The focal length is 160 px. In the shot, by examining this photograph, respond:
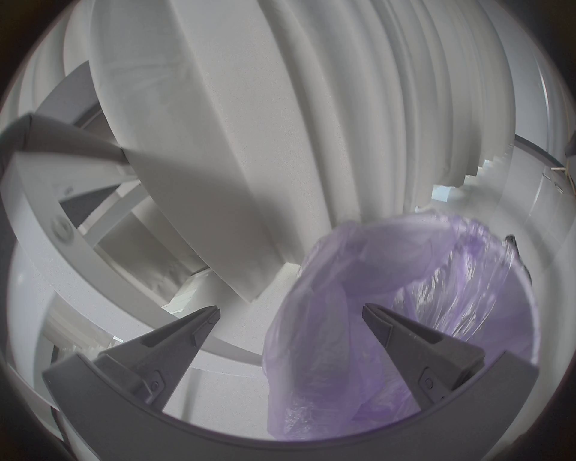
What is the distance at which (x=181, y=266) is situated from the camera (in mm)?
482

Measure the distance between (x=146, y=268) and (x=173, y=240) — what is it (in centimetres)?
13.0

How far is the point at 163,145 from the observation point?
6.90 inches

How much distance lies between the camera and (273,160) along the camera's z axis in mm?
237

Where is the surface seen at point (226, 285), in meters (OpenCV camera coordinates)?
(-0.197, 0.180, 0.470)

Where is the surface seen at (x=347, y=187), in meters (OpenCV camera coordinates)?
(0.134, -0.094, 0.323)

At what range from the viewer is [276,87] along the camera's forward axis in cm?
16.0

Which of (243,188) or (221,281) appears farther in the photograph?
(221,281)

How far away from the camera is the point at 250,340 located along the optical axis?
12.30 inches

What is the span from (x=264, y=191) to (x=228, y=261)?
161 mm

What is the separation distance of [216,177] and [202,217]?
7.4 cm

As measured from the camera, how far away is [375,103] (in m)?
0.19

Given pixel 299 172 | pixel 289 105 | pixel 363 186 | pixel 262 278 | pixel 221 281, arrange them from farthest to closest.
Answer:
pixel 221 281 → pixel 262 278 → pixel 363 186 → pixel 299 172 → pixel 289 105

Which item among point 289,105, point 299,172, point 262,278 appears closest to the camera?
point 289,105

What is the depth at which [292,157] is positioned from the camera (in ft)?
0.74

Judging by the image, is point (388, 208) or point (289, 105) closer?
point (289, 105)

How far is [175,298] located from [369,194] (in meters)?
0.73

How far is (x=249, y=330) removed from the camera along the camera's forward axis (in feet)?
1.09

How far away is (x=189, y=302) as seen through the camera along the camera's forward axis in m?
0.46

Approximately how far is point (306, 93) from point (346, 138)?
0.350 feet

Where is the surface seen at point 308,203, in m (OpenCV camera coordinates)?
(0.038, -0.047, 0.272)

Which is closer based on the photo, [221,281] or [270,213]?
[270,213]

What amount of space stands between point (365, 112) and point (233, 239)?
1.120 ft
